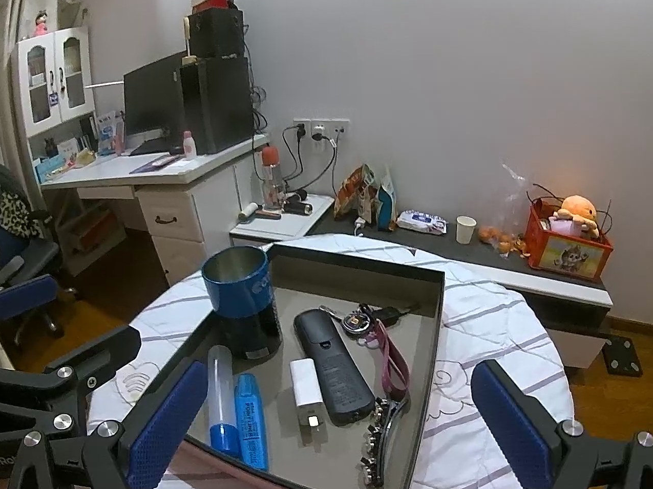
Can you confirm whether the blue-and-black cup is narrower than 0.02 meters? no
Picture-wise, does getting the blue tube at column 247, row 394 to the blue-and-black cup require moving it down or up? up
